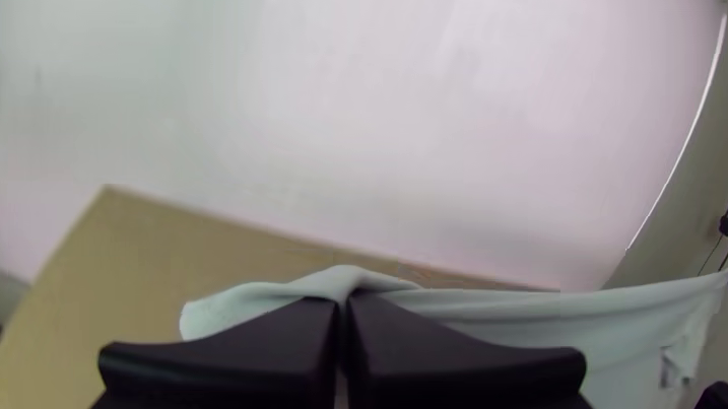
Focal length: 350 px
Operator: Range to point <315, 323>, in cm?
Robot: 6.9 cm
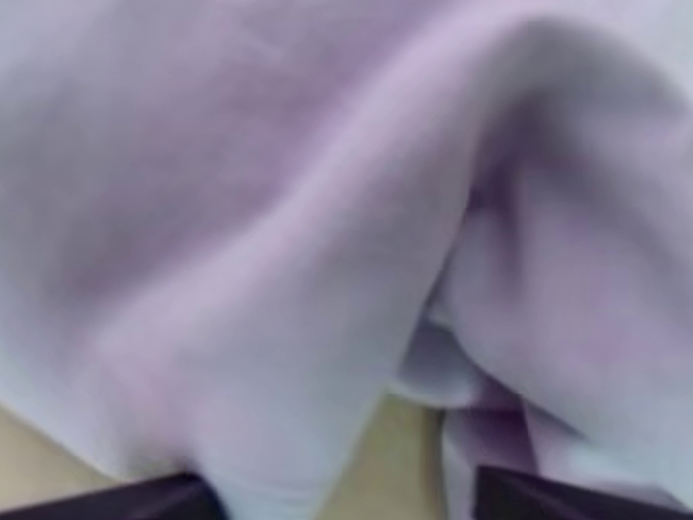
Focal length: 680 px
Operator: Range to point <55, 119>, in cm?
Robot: 10.7 cm
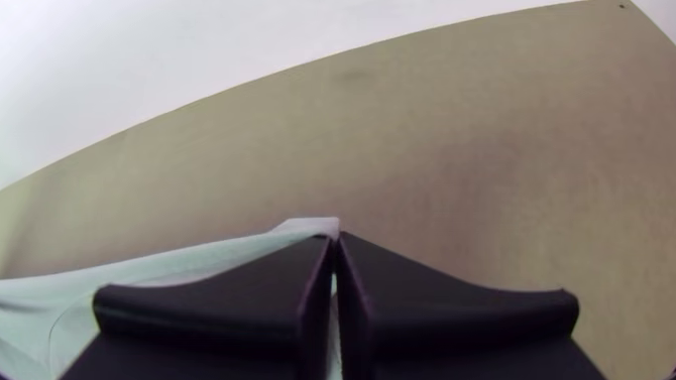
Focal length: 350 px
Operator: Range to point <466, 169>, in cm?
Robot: 20.7 cm
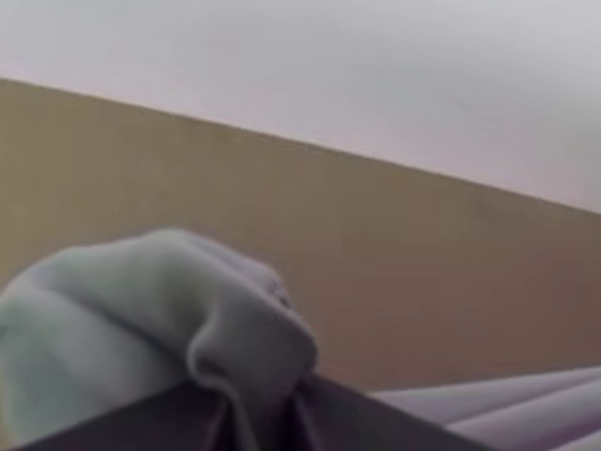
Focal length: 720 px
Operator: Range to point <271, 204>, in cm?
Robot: 55.4 cm
